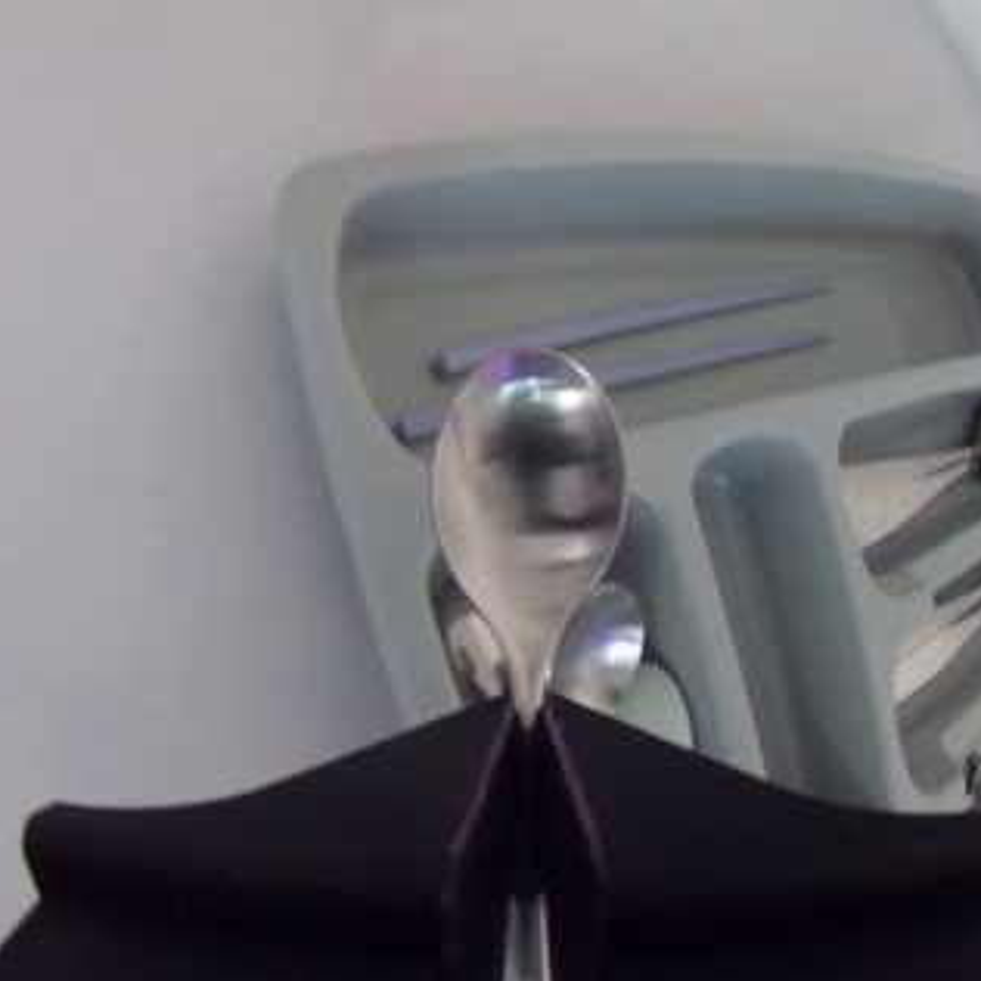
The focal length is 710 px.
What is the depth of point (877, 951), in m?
0.037
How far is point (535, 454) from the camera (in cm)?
10.1
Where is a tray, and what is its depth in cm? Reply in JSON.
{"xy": [451, 243], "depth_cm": 18.6}
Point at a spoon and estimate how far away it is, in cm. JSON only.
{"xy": [526, 482], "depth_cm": 10.2}
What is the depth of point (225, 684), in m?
0.151
